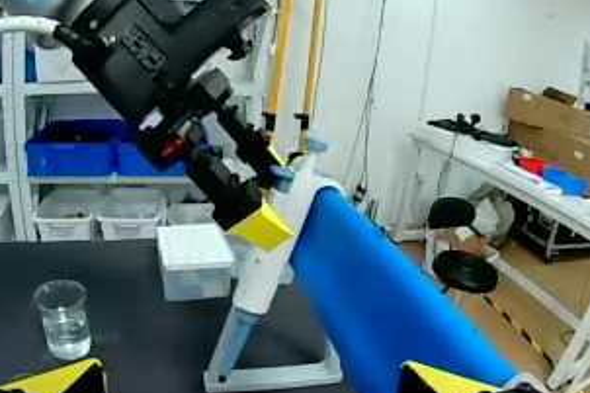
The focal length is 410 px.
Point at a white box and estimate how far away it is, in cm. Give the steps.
Position in the image: (196, 259)
Edge pixels: (161, 262), (231, 262)
Size in pixels = 231 - 161 = 70 px
Physical size ≈ 10.3 cm
Distance = focal length * physical size / size in pixels = 410 * 10.3 / 70 = 60.3 cm
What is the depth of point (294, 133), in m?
2.446
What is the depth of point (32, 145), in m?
1.616
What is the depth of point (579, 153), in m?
2.224
